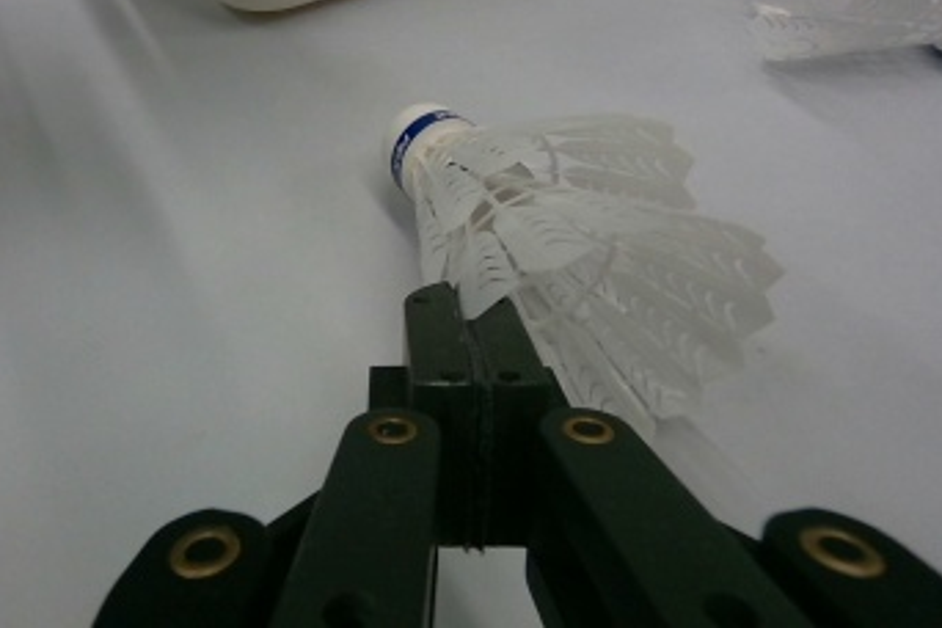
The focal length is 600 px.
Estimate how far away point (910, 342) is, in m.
0.143
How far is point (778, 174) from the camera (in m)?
0.178
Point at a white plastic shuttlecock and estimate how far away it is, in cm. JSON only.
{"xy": [563, 229], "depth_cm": 10.6}
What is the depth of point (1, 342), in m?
0.152
